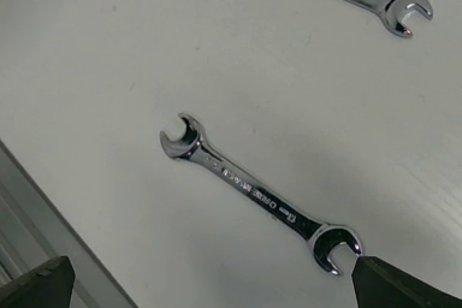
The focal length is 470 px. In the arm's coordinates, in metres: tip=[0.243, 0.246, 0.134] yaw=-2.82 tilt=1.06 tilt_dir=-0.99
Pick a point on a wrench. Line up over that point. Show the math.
Wrench: at (392, 7)
Where the gripper would land: (317, 268)
Gap right in the picture ≈ 0.052 m
Gap up in the picture ≈ 0.151 m
Picture right, in the arm's axes = (cos(yaw), sin(yaw)) = (cos(-2.82), sin(-2.82)) = (-0.949, -0.316)
Picture up, in the arm's axes = (-sin(yaw), cos(yaw)) = (0.316, -0.949)
Move = gap right · picture right + gap up · picture up = 0.052 · (-0.949, -0.316) + 0.151 · (0.316, -0.949) = (-0.002, -0.160) m
Goal = tip + move = (0.243, 0.246) + (-0.002, -0.160) = (0.241, 0.086) m
Length of the move = √((-0.002)² + (-0.160)²) = 0.160 m
Already lined up (within 0.02 m)? 0.160 ≥ 0.02, so no
